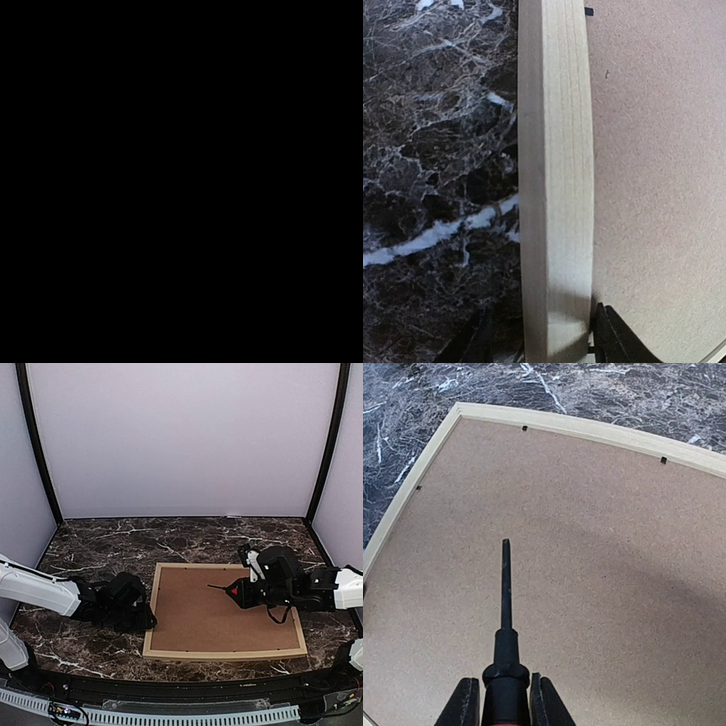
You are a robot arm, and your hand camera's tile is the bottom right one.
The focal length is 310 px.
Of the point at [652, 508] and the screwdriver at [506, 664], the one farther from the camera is the point at [652, 508].
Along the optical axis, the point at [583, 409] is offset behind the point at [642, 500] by 65mm.
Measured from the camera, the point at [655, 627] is 196mm away.
